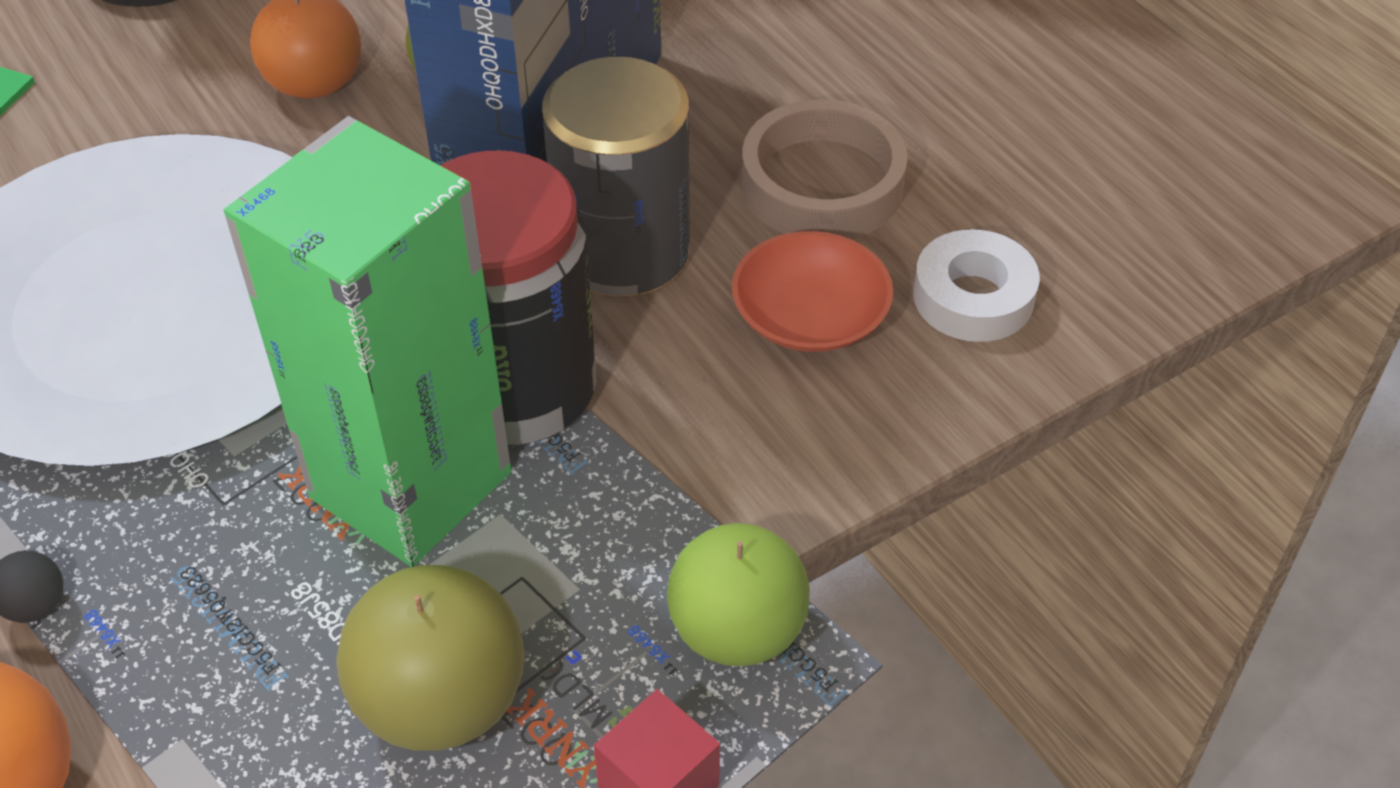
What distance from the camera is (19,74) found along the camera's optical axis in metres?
1.023

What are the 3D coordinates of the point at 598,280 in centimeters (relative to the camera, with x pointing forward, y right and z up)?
(89.7, -5.4, 6.1)

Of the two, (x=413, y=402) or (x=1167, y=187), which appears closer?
(x=413, y=402)

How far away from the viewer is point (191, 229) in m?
0.934

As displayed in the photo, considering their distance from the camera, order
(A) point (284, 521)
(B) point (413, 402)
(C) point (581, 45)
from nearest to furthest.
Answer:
(B) point (413, 402) → (A) point (284, 521) → (C) point (581, 45)

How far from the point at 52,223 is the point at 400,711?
1.338 ft

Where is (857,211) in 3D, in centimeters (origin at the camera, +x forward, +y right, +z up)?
(92.3, 8.6, 10.0)

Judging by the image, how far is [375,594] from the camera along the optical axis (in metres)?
0.704

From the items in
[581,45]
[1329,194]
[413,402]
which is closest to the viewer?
[413,402]

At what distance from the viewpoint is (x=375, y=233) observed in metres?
0.661

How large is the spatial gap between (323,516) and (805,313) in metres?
0.272

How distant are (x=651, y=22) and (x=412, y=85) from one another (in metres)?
0.151

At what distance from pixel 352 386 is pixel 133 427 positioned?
18.9 centimetres

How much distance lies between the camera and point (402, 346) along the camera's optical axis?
0.697 metres

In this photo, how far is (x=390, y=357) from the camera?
0.693 m

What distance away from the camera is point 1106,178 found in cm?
96.9

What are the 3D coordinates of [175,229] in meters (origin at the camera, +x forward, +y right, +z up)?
(0.934, -0.291, 0.091)

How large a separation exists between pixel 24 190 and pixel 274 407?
22.9cm

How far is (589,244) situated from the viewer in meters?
0.878

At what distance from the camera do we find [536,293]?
758mm

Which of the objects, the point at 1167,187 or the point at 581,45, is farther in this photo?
the point at 1167,187

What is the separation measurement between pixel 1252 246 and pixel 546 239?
0.417m
